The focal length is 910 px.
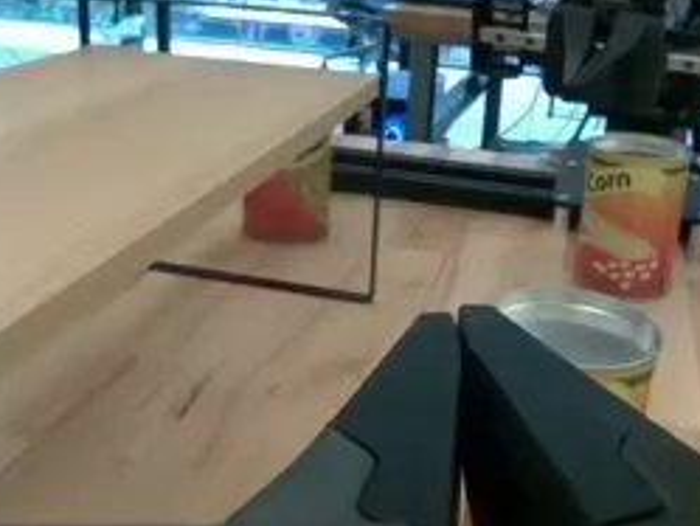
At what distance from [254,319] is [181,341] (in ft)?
0.166

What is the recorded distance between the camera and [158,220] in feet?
0.947

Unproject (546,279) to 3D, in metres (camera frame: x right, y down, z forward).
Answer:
(0.138, 0.011, 0.639)

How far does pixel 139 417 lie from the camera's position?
1.504 ft

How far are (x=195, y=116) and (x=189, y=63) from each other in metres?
0.137

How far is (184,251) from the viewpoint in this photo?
65.1 cm

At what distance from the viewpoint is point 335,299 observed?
59.4cm

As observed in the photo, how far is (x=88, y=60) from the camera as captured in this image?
20.76 inches

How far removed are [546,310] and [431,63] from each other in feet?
5.740

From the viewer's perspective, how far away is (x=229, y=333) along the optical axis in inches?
21.41

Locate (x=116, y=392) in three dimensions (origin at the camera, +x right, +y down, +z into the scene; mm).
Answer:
(-120, 66, 480)

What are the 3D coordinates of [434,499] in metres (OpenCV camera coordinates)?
(0.006, 0.016, 0.064)

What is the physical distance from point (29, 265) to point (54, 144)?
12.3cm

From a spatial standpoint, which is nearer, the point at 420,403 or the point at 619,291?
the point at 420,403

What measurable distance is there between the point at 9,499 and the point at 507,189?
49.0 cm

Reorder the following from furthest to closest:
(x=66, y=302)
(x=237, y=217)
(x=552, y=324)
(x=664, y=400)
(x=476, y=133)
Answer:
(x=476, y=133), (x=237, y=217), (x=664, y=400), (x=552, y=324), (x=66, y=302)

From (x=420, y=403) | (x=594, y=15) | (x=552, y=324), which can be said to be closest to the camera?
(x=420, y=403)

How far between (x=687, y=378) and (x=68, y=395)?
336 mm

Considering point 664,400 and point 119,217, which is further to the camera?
point 664,400

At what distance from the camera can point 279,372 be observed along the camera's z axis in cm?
50.4

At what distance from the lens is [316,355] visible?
522mm

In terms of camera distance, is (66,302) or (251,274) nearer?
(66,302)

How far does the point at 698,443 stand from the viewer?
0.456m
